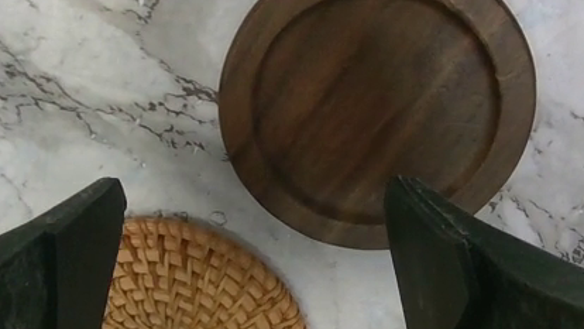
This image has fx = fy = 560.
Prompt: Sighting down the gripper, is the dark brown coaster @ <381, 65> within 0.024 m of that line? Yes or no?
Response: no

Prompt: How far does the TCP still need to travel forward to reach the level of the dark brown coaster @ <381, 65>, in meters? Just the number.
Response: 0.028

